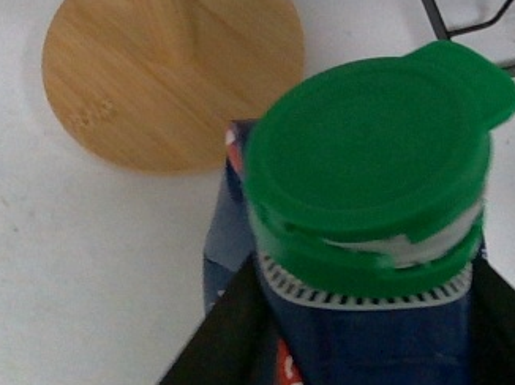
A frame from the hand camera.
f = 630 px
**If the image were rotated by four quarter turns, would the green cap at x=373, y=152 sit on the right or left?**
right

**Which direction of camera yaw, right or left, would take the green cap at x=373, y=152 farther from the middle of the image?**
left

